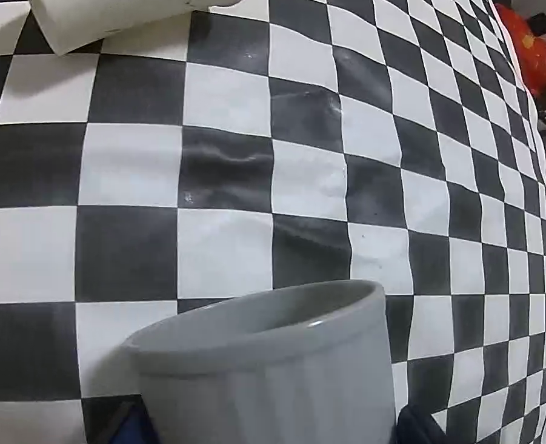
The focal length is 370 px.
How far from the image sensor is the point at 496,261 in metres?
0.254

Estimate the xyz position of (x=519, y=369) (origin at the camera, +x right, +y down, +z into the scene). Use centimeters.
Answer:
(21.8, 11.6, 25.6)

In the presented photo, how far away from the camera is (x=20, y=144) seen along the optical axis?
5.05 inches

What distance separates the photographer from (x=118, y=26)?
135mm

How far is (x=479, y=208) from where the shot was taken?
0.829ft

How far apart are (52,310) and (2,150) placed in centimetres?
7.1

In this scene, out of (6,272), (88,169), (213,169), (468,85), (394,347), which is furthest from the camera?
(468,85)

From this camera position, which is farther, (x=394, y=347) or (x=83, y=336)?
(x=394, y=347)

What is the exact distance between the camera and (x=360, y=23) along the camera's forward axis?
232 millimetres

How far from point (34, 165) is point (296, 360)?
128mm

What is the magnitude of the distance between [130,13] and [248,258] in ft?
0.394

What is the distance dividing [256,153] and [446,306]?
15.2 cm

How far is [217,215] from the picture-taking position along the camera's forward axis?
16.0 cm

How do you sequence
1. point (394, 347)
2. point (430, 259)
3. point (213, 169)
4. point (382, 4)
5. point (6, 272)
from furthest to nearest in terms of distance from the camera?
point (382, 4)
point (430, 259)
point (394, 347)
point (213, 169)
point (6, 272)

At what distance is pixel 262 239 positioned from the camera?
167 millimetres

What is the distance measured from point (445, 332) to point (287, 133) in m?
0.155

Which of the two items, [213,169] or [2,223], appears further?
[213,169]

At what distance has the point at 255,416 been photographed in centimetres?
7.6

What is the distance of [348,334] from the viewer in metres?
0.084

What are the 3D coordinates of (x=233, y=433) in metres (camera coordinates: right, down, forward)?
(-0.009, 0.049, 0.077)

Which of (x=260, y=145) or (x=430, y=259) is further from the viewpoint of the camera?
(x=430, y=259)

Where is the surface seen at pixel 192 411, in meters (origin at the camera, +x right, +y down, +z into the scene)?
(-0.020, 0.045, 0.080)

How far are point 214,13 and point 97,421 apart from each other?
206 mm
